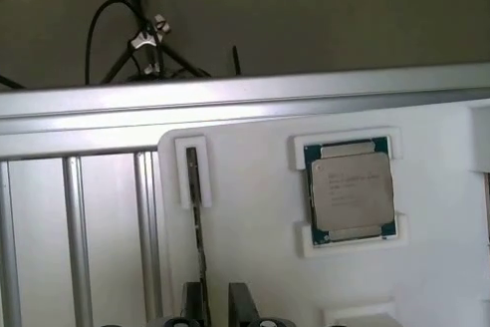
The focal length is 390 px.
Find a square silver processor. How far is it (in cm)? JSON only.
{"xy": [353, 193], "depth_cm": 20.0}
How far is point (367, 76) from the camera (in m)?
0.22
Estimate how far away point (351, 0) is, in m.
1.09
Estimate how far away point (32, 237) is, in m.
0.21
